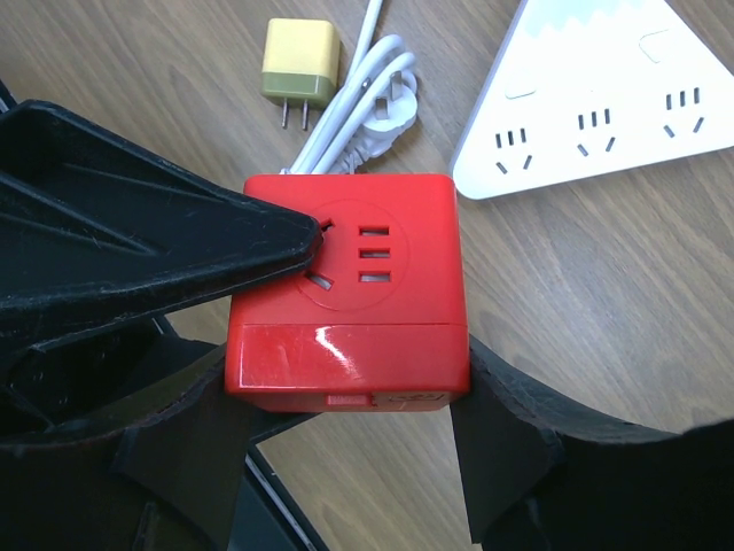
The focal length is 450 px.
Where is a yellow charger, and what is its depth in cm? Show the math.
Pixel: (302, 46)
Opposite edges: (263, 70), (336, 76)
Size in the image = √((336 - 263)² + (76 - 70)²) = 73 px
Actual size ≈ 4.6 cm
Depth = focal length × actual size / size in the image = 450 × 4.6 / 73 = 28.4 cm
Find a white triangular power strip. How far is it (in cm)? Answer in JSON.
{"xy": [600, 86], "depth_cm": 22.2}
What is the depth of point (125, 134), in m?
0.323
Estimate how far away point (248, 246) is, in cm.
10.9
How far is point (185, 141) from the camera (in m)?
0.314
